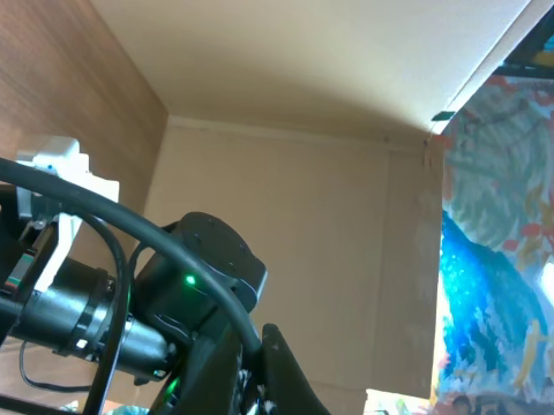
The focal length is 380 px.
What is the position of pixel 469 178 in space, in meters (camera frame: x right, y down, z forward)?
(1.269, -0.195, 2.545)

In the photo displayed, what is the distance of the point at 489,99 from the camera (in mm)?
2726

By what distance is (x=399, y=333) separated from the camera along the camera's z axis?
897mm

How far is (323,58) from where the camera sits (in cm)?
76.1

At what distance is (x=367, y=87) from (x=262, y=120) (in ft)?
1.05

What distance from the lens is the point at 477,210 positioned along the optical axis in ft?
8.08

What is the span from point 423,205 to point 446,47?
0.40m

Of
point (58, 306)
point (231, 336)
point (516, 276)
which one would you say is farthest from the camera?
point (516, 276)

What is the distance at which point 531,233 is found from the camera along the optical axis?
238.6 centimetres

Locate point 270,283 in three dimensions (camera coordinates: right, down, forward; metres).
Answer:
(-0.018, 0.191, 0.947)

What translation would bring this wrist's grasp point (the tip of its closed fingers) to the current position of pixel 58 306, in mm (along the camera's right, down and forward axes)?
(-126, 26, 122)

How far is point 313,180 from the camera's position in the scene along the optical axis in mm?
1010

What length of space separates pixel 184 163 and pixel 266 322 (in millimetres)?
489

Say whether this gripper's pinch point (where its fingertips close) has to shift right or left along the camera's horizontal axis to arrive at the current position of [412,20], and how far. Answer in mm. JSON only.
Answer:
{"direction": "right", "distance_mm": 234}

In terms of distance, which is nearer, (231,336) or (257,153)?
(231,336)

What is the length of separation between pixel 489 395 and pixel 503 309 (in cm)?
48.9

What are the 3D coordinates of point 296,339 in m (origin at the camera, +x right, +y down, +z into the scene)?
(0.045, 0.320, 0.909)

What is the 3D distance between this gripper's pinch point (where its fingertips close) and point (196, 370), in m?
0.16

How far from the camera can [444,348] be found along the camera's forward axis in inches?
86.65

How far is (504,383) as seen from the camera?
6.980 feet

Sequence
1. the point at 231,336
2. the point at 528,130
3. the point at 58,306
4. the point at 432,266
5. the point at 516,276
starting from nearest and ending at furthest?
the point at 231,336 → the point at 58,306 → the point at 432,266 → the point at 516,276 → the point at 528,130

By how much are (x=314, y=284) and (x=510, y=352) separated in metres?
1.85

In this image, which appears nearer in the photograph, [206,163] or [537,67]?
[206,163]

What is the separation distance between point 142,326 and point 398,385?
31.41 inches

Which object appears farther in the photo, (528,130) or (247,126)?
(528,130)

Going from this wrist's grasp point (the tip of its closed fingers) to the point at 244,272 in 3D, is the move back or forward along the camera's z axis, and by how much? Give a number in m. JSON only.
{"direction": "forward", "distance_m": 0.140}

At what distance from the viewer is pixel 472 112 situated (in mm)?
2704
